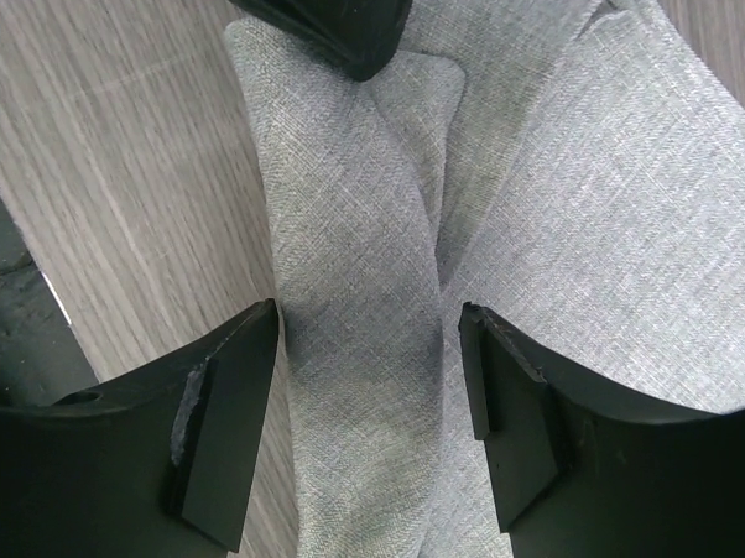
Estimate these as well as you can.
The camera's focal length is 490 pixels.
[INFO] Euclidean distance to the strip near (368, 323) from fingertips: 0.4in.
